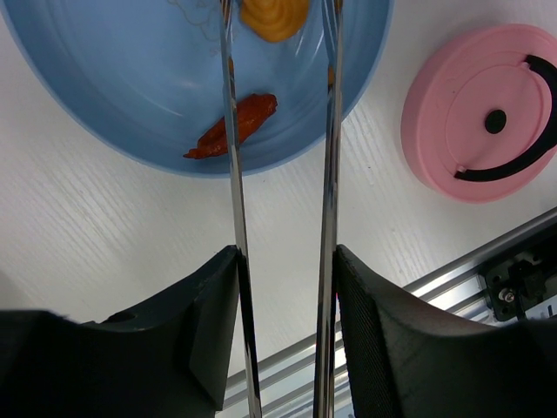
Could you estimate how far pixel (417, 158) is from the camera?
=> about 23.7 centimetres
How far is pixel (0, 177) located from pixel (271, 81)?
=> about 18.0 centimetres
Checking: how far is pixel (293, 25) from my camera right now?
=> about 19.2 centimetres
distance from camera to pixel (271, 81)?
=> about 21.3 centimetres
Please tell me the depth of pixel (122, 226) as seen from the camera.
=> about 23.5 centimetres
